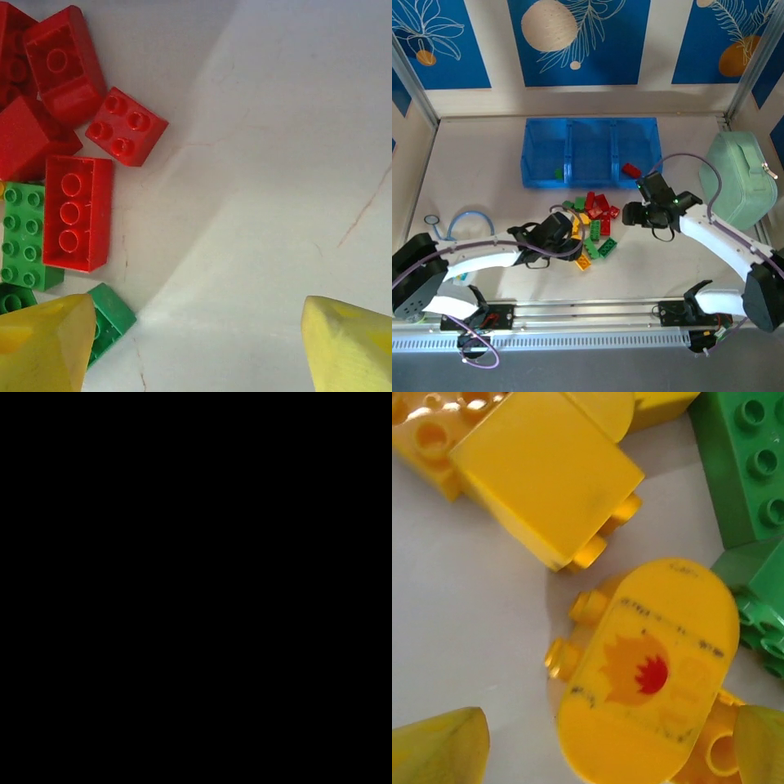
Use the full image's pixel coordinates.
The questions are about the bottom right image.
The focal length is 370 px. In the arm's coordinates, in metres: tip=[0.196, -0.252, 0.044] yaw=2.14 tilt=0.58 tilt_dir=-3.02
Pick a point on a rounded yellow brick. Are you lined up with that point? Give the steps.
Rounded yellow brick: pixel (646, 675)
Going straight down, the gripper lands at: (610, 725)
Gap right in the picture ≈ 0.009 m
Gap up in the picture ≈ 0.013 m
Picture right, in the arm's axes = (cos(yaw), sin(yaw)) = (cos(2.14), sin(2.14)) = (-0.539, 0.842)
Picture up, in the arm's axes = (-sin(yaw), cos(yaw)) = (-0.842, -0.539)
Move = gap right · picture right + gap up · picture up = 0.009 · (-0.539, 0.842) + 0.013 · (-0.842, -0.539) = (-0.016, 0.001) m
New position = tip + move = (0.196, -0.252) + (-0.016, 0.001) = (0.180, -0.251) m
Distance to move = √((-0.016)² + 0.001²) = 0.016 m
Lined up (within 0.02 m)? 0.016 < 0.02, so yes
